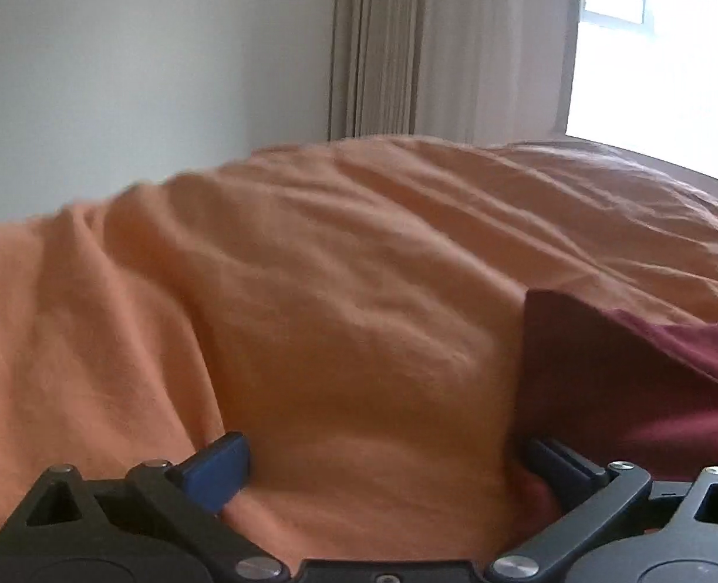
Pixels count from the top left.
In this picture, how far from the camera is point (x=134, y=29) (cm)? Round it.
It's roughly 117 cm from the lens.
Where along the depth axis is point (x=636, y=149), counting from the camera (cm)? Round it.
Close to 211 cm.
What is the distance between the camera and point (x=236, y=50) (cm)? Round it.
Roughly 168 cm from the viewpoint.
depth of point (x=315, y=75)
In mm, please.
Depth: 2284 mm.
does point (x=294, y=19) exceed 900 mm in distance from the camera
Yes
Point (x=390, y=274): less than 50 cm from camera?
Yes
